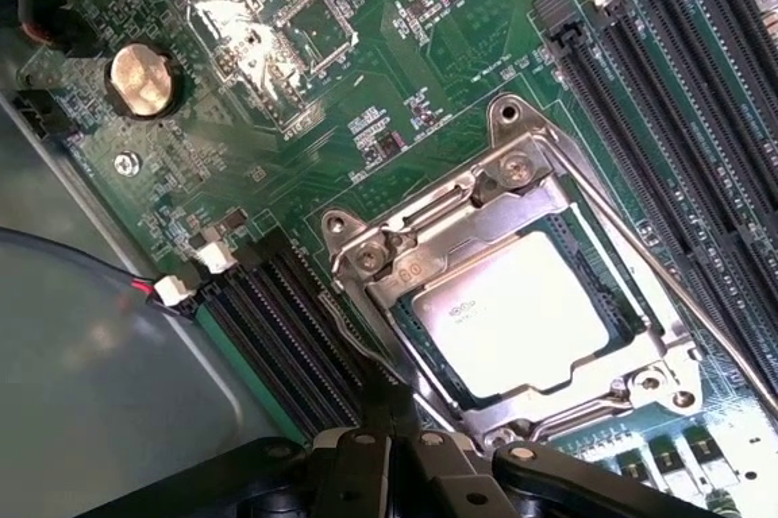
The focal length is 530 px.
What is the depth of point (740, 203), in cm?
12.6
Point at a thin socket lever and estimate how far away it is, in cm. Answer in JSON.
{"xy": [355, 344], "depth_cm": 16.8}
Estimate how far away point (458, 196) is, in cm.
13.9
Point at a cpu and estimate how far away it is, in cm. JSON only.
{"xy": [520, 314], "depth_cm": 14.5}
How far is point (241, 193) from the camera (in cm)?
16.2
